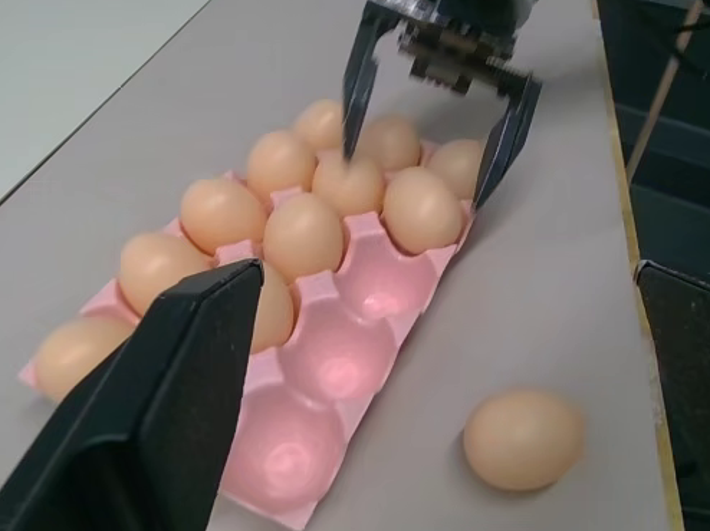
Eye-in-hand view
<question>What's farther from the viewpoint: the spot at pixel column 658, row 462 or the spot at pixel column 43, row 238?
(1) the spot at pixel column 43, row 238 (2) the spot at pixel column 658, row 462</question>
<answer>1</answer>
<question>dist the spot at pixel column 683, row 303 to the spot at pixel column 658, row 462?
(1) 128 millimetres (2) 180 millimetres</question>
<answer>2</answer>
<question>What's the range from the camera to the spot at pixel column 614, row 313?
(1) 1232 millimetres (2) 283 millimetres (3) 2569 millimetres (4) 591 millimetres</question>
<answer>2</answer>
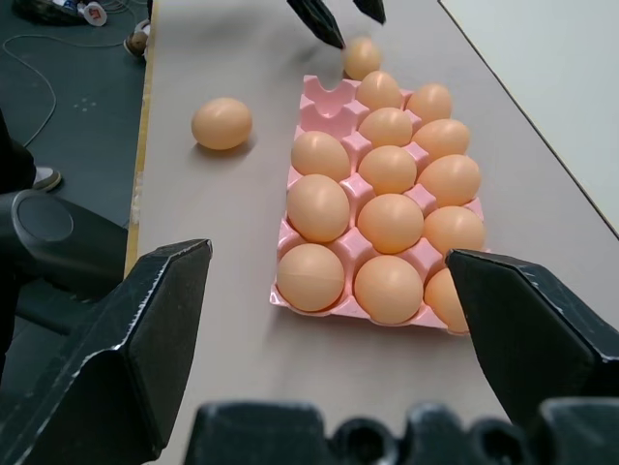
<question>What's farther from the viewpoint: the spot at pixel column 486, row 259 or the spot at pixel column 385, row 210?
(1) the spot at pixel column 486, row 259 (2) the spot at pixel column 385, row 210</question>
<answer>2</answer>
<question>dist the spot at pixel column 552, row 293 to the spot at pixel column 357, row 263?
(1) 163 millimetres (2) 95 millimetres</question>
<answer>1</answer>
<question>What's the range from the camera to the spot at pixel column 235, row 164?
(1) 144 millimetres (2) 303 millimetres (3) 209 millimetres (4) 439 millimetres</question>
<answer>2</answer>
